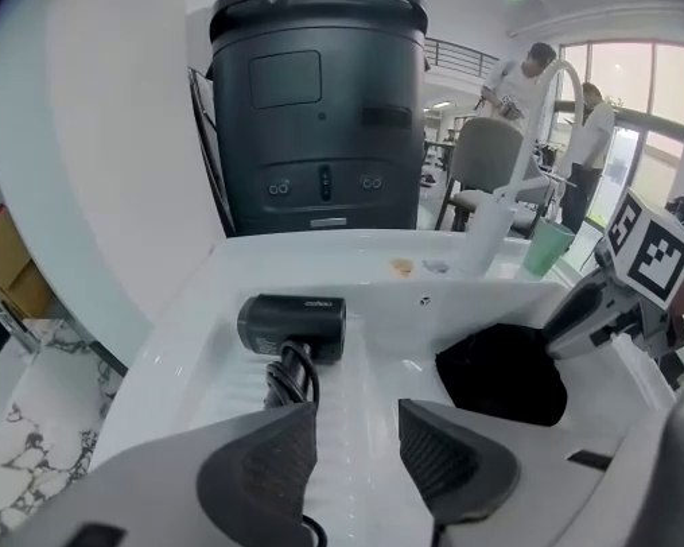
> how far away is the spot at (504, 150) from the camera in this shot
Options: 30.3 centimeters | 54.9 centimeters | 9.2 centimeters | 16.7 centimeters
54.9 centimeters
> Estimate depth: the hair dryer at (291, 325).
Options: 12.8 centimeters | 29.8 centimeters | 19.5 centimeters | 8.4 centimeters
19.5 centimeters
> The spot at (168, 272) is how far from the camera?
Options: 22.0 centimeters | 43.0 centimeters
22.0 centimeters
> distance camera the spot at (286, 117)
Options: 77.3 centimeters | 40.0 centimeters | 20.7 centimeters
40.0 centimeters
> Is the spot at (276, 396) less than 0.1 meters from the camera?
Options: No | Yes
No
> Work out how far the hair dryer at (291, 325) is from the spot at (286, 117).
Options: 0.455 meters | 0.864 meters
0.455 meters
